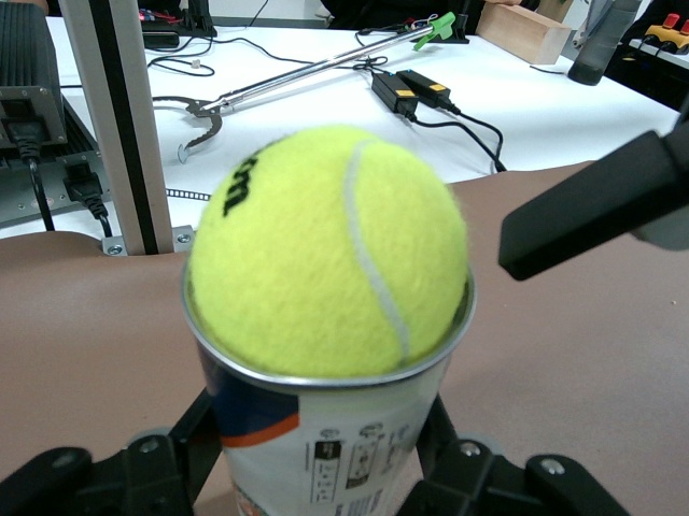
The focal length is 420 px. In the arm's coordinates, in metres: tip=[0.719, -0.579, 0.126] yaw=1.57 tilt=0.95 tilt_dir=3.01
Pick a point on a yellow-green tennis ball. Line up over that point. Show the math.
Yellow-green tennis ball: at (328, 269)
Going straight down, the gripper lands at: (321, 420)
Error right in the picture ≈ -0.010 m
Error up in the picture ≈ -0.019 m, after correcting for the viewing angle (in raw pixels, the point is above the landing spot)
Picture right, in the arm's axes = (cos(yaw), sin(yaw)) = (cos(1.57), sin(1.57)) = (0.001, 1.000)
Picture up, in the arm's axes = (-sin(yaw), cos(yaw)) = (-1.000, 0.001)
Move = error right × picture right + error up × picture up = -0.010 × (0.001, 1.000) + (-0.019) × (-1.000, 0.001) = (0.019, -0.010) m
Goal = tip + move = (0.719, -0.579) + (0.019, -0.010) = (0.738, -0.589) m
Distance to move = √(0.019² + (-0.010)²) = 0.021 m
Lined up to begin with (within 0.02 m)? 0.021 ≥ 0.02, so no
